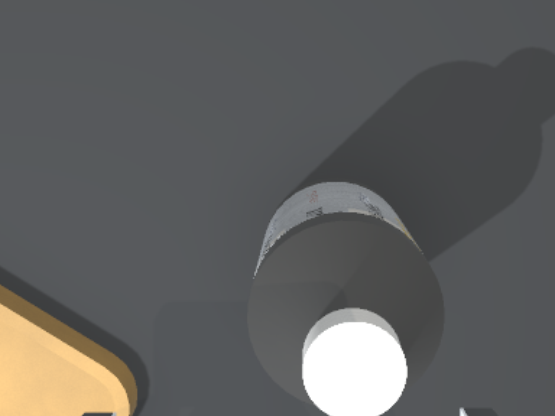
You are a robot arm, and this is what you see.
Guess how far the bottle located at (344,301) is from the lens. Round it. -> 23 centimetres
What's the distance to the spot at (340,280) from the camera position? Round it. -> 24 centimetres
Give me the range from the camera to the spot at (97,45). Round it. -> 36 centimetres
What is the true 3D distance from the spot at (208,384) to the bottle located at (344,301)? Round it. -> 18 centimetres
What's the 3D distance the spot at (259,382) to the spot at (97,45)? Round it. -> 19 centimetres
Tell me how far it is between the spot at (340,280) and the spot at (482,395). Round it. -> 19 centimetres
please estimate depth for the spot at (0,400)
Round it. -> 39 centimetres
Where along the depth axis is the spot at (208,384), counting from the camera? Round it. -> 39 centimetres
